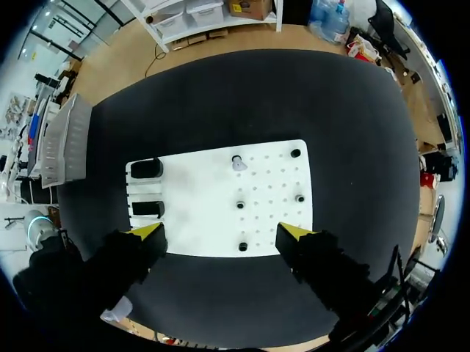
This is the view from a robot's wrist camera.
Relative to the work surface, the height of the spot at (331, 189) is zero centimetres.
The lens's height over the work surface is twenty-one centimetres.
